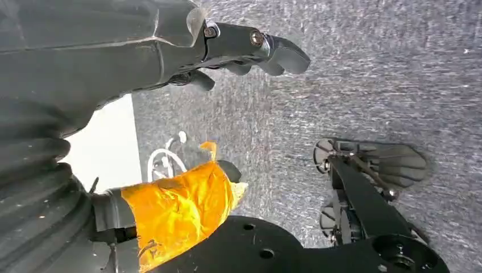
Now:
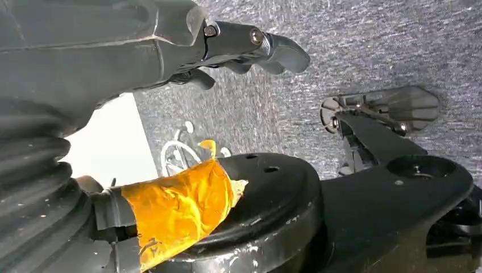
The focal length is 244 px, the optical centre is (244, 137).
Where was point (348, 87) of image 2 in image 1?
[344, 133]
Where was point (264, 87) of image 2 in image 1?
[263, 114]
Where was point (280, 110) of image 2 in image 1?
[275, 140]
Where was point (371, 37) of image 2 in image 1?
[373, 90]
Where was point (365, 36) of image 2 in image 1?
[367, 89]
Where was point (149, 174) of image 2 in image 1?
[134, 179]
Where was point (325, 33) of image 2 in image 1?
[331, 77]
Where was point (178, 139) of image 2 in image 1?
[169, 147]
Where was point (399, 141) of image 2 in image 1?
[386, 212]
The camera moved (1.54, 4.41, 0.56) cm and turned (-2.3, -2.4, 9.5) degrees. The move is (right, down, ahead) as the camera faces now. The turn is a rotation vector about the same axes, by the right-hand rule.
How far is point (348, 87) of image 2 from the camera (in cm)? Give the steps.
In image 1: (344, 133)
Lens distortion: small
Without the rotation = (344, 133) rotated by (2.3, 2.4, -9.5) degrees = (354, 105)
Shift in y = 105 − 87 = 18 px
Pixels from centre = 105 − 137 = -32 px
Depth = (focal length × move down − pixels from centre × move ahead) ÷ shift = (244 × 4.41 − (-32) × 0.56) ÷ 18 = (1076.04 − (-17.92)) ÷ 18 = 1093.96 ÷ 18 = 60.8 cm
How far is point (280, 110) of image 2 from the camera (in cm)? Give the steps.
In image 1: (275, 140)
Lens distortion: small
Without the rotation = (275, 140) rotated by (2.3, 2.4, -9.5) degrees = (285, 124)
Shift in y = 124 − 110 = 14 px
Pixels from centre = 124 − 137 = -13 px
Depth = (focal length × move down − pixels from centre × move ahead) ÷ shift = (244 × 4.41 − (-13) × 0.56) ÷ 14 = (1076.04 − (-7.28)) ÷ 14 = 1083.32 ÷ 14 = 77.4 cm
